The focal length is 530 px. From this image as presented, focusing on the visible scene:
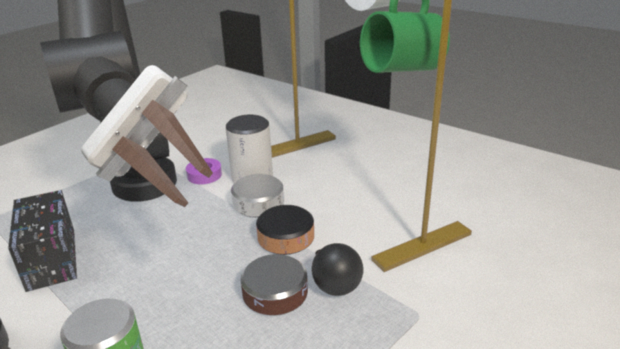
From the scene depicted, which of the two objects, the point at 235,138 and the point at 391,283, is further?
the point at 235,138

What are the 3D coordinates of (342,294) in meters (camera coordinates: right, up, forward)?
(0.041, -0.150, 0.664)

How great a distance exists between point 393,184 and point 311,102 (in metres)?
0.398

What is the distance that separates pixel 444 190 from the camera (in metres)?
0.899

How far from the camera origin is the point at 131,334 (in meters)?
0.491

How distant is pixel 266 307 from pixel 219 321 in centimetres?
6.1

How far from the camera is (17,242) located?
0.677 meters

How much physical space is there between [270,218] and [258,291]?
15.4 cm

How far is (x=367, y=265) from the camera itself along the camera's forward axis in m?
0.738

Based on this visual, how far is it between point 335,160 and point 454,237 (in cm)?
30.5

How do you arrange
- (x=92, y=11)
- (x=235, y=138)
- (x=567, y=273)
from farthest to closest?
(x=235, y=138) → (x=567, y=273) → (x=92, y=11)

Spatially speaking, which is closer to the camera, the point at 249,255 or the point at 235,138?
the point at 249,255

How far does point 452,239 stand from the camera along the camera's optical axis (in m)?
0.770

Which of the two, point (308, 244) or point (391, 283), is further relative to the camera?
point (308, 244)

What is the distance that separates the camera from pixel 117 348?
0.478 m

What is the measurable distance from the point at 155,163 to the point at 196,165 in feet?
0.250

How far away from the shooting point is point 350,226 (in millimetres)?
819

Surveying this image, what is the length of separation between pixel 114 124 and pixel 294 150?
510 millimetres

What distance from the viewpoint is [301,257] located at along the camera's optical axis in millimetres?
753

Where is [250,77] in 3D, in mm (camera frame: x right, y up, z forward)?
(-158, 254, 1398)

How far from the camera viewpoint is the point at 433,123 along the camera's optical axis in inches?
26.14

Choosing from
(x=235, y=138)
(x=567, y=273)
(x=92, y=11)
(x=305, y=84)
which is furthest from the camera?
(x=305, y=84)

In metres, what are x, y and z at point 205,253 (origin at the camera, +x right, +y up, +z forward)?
(-0.150, -0.114, 0.766)
